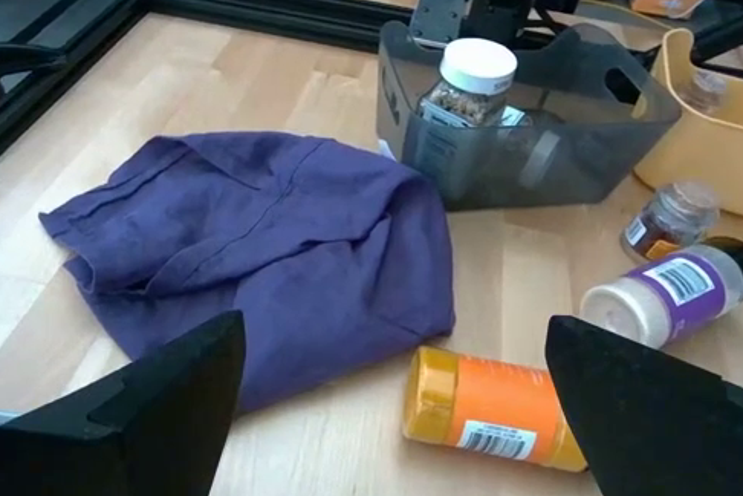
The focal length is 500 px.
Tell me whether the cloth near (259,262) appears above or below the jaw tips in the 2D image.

above

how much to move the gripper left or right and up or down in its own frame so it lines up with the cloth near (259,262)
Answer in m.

0.061 meters to the left, then 0.056 meters down

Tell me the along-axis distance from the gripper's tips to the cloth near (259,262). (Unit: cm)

19.1 centimeters

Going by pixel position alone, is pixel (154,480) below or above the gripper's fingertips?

below

